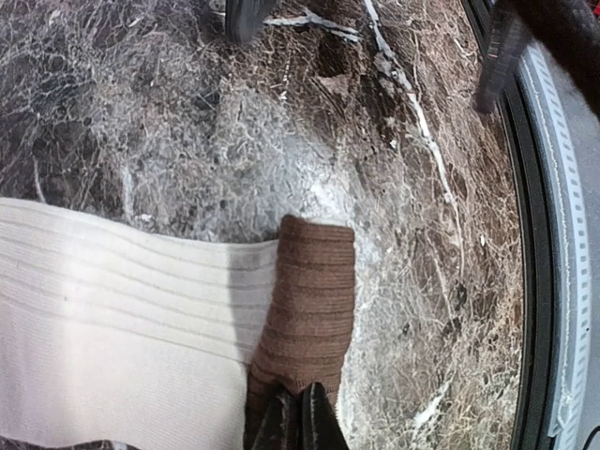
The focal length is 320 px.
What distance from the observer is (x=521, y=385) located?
0.149m

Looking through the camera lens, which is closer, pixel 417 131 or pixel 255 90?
pixel 255 90

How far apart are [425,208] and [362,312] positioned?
56mm

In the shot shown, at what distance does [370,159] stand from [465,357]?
0.107 metres

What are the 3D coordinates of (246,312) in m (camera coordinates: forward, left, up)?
(0.104, 0.015, -0.029)

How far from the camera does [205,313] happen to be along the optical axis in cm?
10.0

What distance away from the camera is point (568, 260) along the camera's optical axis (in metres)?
0.175

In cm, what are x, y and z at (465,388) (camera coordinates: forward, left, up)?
(13.2, -8.8, -8.2)

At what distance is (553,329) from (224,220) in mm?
230

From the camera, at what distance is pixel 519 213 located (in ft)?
0.543

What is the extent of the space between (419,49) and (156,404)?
0.211 metres

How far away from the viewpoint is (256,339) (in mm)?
103

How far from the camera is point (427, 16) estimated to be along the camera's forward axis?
0.169 metres

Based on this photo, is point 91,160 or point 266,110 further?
point 266,110

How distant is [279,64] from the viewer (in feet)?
0.407

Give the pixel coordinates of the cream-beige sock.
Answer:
(123, 320)

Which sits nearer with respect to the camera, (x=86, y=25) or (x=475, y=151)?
(x=86, y=25)

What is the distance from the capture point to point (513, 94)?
18.9cm
